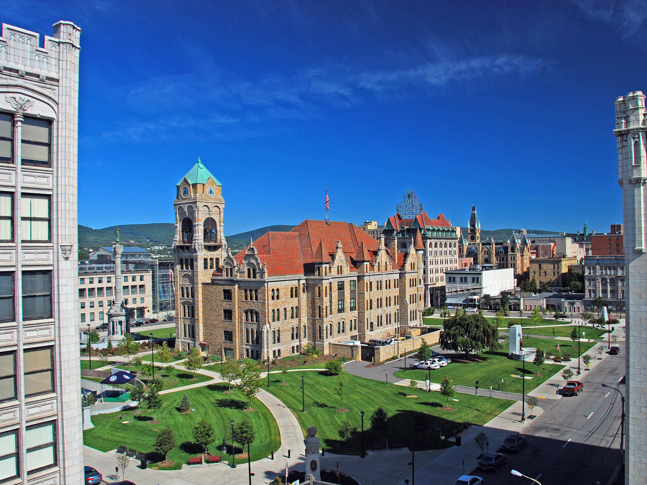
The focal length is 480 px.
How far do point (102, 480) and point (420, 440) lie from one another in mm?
23619

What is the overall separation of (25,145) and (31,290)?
4493 millimetres

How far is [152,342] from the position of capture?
224ft

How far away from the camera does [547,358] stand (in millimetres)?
68917

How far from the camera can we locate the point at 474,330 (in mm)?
65823

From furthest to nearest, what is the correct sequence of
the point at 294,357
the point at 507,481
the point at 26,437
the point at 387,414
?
the point at 294,357
the point at 387,414
the point at 507,481
the point at 26,437

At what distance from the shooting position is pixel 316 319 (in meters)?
70.3

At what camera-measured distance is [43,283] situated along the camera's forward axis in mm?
15358

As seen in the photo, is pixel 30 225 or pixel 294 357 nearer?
pixel 30 225

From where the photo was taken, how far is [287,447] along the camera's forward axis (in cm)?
3798

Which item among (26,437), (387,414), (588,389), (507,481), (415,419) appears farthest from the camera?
(588,389)

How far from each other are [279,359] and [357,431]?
25932 mm

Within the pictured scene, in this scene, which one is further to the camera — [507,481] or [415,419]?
[415,419]

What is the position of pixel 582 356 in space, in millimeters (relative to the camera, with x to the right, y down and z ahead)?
(37401, 16554, 68918)

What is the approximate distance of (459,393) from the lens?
51.8 metres

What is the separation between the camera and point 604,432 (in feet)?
132

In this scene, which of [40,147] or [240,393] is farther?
[240,393]

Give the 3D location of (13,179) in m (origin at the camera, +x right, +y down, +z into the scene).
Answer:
(-9.31, -1.88, 14.75)

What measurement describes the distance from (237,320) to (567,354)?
48.4m

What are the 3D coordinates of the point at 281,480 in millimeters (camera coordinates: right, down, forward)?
(-2752, 15511, 31573)

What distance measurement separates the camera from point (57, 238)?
51.1 feet

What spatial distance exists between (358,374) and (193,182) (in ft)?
118

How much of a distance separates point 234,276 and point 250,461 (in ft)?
115
